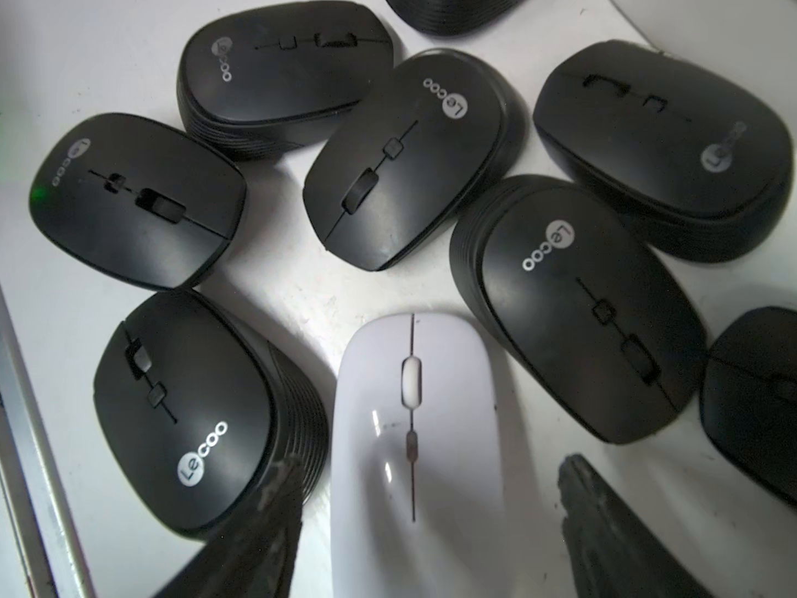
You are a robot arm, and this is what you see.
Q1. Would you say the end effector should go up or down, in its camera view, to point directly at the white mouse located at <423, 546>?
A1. down

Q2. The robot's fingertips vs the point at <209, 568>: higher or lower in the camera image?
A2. higher

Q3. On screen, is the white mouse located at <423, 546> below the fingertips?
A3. yes

